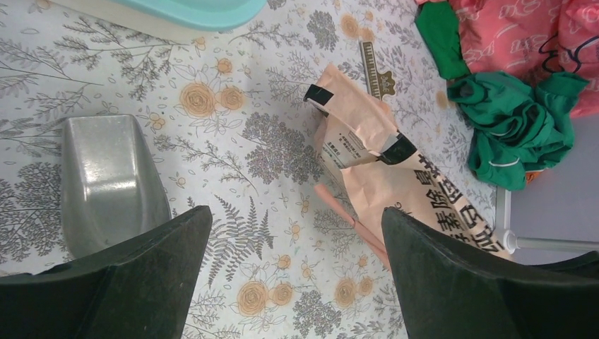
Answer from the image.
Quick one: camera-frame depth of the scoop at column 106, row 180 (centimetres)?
That's 27.7 centimetres.
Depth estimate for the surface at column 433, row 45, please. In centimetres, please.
It's about 60.4 centimetres away.
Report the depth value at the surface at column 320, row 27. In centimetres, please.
Maybe 45.2 centimetres.
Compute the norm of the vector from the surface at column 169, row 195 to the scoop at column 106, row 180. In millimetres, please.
Estimated: 60 millimetres.
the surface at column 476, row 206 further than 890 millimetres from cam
No.
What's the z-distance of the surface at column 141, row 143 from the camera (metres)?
The depth is 0.281 metres.
